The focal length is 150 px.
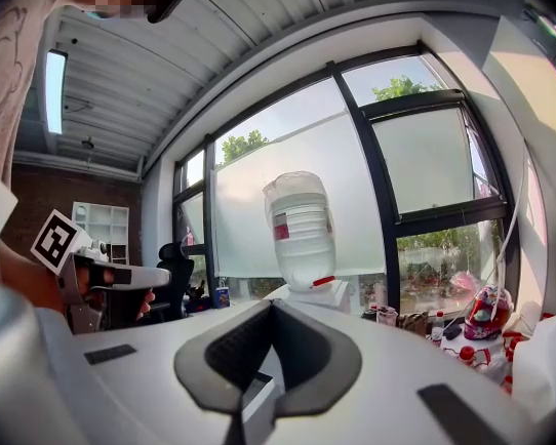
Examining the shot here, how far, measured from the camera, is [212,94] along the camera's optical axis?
1324mm

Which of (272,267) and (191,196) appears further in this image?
(191,196)

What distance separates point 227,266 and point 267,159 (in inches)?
45.96

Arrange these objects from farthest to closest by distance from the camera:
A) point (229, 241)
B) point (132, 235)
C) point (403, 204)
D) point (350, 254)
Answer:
1. point (132, 235)
2. point (229, 241)
3. point (350, 254)
4. point (403, 204)

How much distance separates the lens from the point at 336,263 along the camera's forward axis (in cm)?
103.4

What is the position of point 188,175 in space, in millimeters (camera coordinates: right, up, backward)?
(-1397, 736, -2165)

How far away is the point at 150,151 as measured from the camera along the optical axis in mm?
2171

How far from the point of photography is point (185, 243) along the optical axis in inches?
80.29

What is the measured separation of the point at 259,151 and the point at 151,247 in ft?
7.20

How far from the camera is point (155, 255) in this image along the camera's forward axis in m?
1.90

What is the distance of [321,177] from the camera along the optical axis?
112.3 cm

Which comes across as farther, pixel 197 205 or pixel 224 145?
pixel 197 205

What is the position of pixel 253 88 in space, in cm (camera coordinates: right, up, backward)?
(-23.0, 134.9, -127.2)

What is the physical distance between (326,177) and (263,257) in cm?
84.7

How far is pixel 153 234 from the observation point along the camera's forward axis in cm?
197.9

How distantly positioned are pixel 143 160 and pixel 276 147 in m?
2.75

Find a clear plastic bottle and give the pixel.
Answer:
(301, 226)

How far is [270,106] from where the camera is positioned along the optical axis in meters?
1.42
